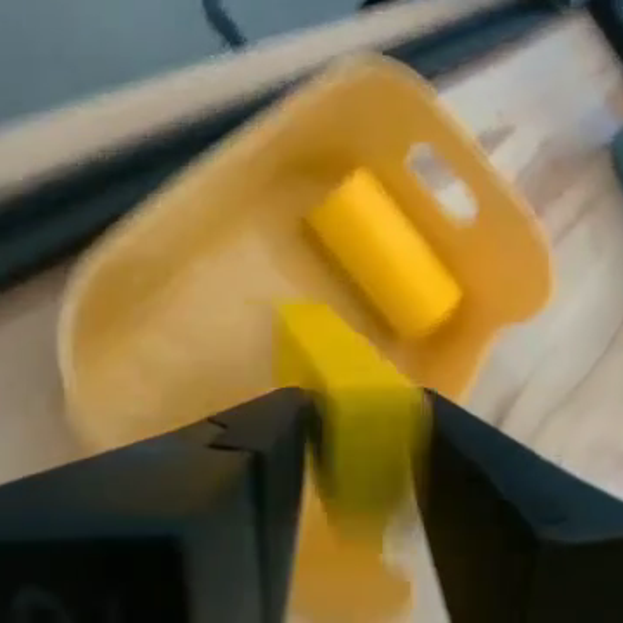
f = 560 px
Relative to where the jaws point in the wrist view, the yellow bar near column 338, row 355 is 0.01 m up.
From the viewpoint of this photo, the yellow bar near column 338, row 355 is 0.11 m away.
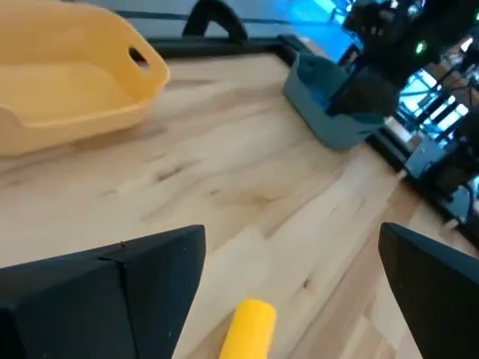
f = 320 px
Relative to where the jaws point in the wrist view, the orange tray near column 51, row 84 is 0.04 m up.
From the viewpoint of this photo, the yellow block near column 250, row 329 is 0.21 m away.
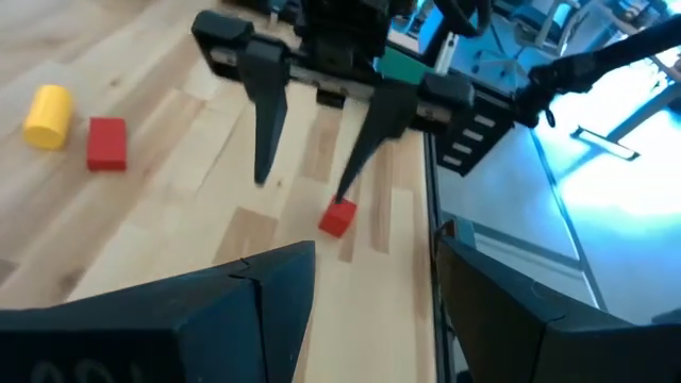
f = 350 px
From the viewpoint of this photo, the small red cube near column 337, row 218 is 0.37 m away.
